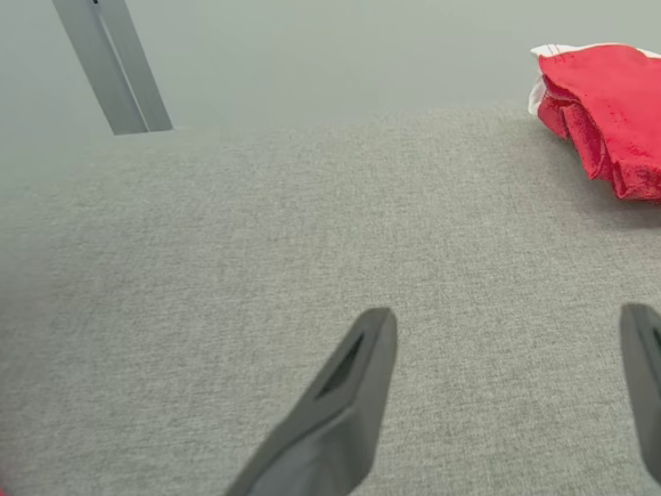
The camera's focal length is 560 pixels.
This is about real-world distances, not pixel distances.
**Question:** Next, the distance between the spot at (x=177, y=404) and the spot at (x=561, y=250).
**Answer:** approx. 17.3 cm

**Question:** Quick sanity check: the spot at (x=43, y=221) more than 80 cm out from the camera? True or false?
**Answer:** false

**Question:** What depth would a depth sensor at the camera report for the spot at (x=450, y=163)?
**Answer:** approx. 34.1 cm

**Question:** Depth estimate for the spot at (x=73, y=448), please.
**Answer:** approx. 21.6 cm

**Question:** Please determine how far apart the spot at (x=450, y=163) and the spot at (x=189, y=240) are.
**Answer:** approx. 15.1 cm

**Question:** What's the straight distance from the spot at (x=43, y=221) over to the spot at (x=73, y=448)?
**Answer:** approx. 17.0 cm

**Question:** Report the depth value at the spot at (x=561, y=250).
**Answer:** approx. 25.2 cm

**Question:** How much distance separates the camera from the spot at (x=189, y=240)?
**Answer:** approx. 30.9 cm

